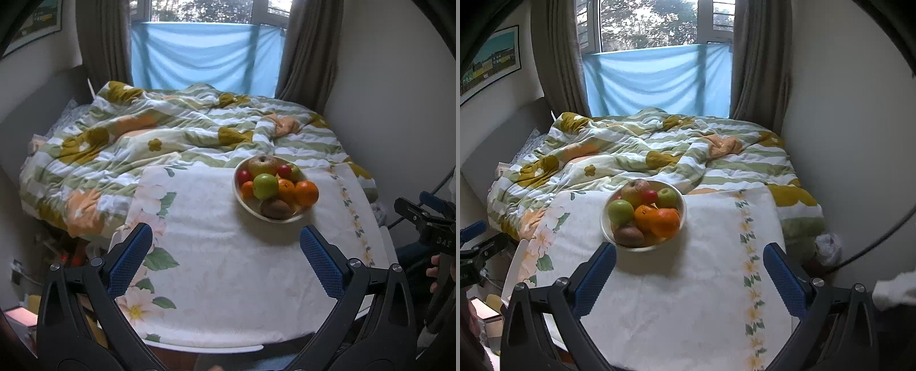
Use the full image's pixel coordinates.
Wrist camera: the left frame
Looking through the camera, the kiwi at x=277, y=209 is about 33 cm away.
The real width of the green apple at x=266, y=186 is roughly 5 cm.
